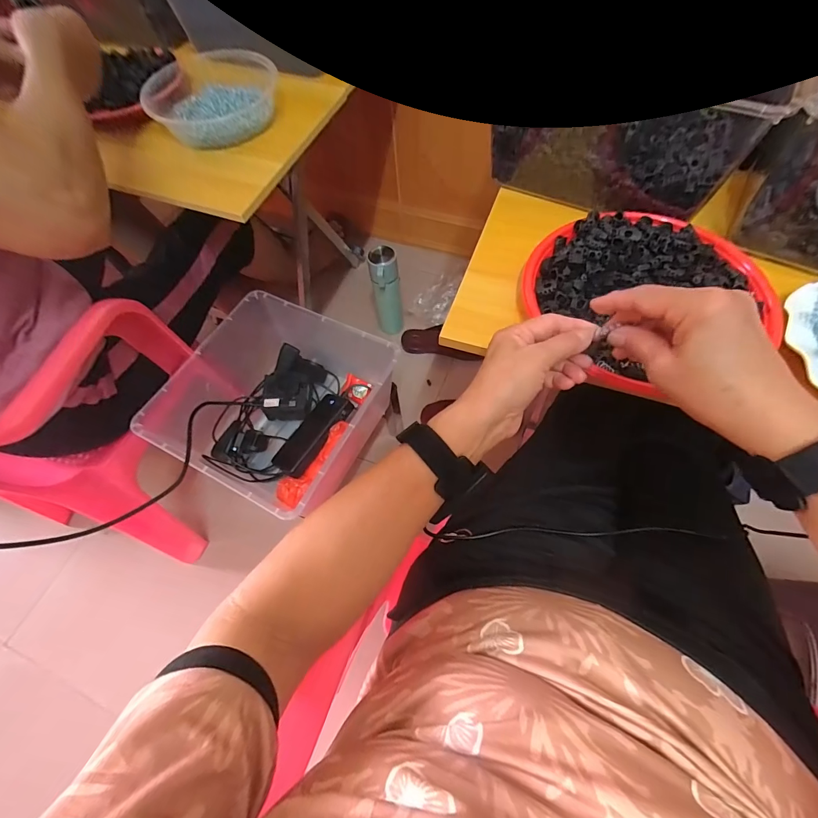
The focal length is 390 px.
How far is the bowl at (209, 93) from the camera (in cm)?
57.2
